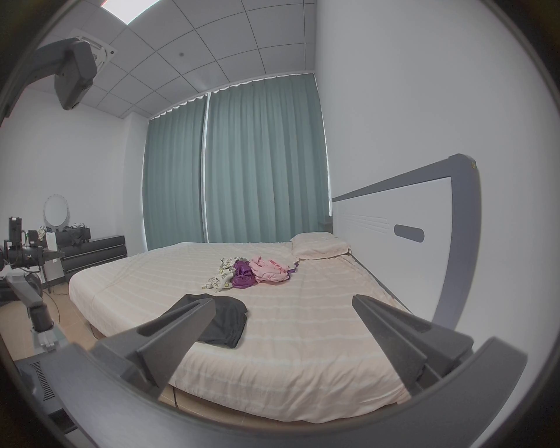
(1) How far from the camera would you say the surface at (399, 269) is in inches? Roughly is fine.
Solution: ~17 inches
(2) depth of the surface at (148, 143)
Give it in inches. Roughly is fine.
Solution: ~86 inches
(3) So how far away from us is the surface at (398, 122) in this picture in inches? Roughly is fine.
Solution: ~14 inches
(4) Determine the distance from the surface at (164, 156) to the surface at (398, 122). Give it in inches. Roughly is fine.
Solution: ~125 inches
